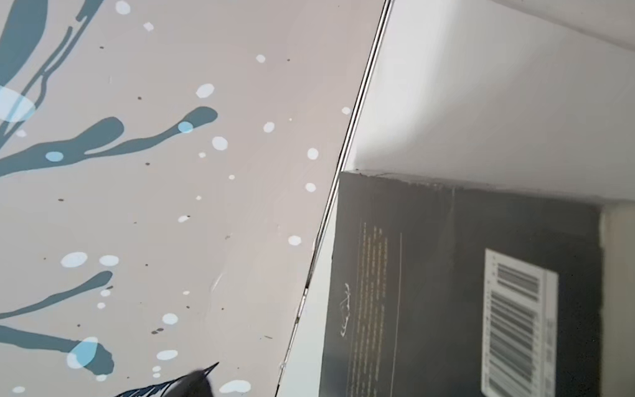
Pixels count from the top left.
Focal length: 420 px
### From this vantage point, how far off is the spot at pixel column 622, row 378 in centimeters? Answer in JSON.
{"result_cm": 7.8}

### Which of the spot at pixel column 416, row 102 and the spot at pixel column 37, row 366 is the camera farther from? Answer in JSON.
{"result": "spot at pixel column 37, row 366"}

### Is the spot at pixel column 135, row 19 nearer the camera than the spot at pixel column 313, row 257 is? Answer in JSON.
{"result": true}

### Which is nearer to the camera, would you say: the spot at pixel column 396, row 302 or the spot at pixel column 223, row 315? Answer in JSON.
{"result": "spot at pixel column 396, row 302"}

